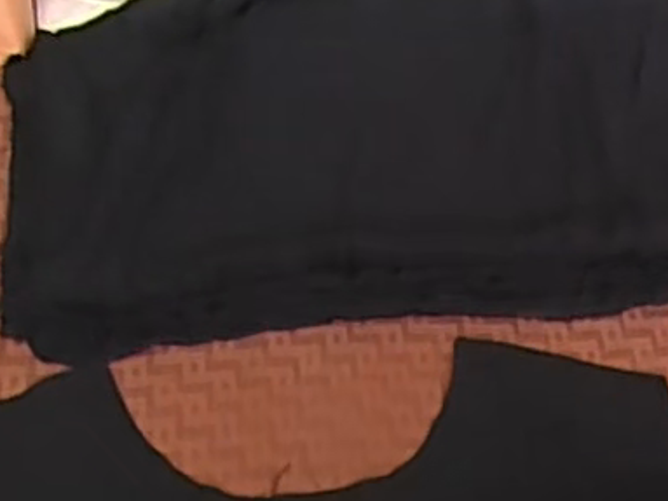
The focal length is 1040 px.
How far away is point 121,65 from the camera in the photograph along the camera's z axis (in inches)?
27.13

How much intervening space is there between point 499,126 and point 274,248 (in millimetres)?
172

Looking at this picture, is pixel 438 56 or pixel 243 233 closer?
pixel 243 233

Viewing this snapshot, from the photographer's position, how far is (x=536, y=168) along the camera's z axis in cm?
62.4

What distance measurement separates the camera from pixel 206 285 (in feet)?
1.877

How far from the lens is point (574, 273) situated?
1.895 feet

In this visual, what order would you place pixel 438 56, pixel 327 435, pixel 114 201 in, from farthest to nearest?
pixel 438 56 → pixel 114 201 → pixel 327 435

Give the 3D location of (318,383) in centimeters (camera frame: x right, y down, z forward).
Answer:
(-0.8, 7.1, 56.0)

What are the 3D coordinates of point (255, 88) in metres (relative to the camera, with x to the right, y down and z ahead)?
(-0.047, -0.099, 0.644)

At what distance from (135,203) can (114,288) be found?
5.6 cm

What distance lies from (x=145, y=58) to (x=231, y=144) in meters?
0.115

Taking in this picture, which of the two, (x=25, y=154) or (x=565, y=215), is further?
(x=25, y=154)

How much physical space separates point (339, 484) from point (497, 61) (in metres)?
0.304

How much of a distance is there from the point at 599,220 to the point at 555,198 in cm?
3.3

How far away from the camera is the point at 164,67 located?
676 millimetres

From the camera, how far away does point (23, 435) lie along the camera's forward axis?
0.539 m

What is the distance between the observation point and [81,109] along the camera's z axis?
0.672m

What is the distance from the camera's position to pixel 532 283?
0.580 metres

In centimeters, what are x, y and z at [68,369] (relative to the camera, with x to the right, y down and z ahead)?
(-14.0, 6.3, 56.9)

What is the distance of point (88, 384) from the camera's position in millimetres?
563

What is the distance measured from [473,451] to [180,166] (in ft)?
0.771

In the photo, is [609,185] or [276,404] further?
[609,185]

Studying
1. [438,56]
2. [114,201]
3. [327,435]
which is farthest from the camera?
[438,56]
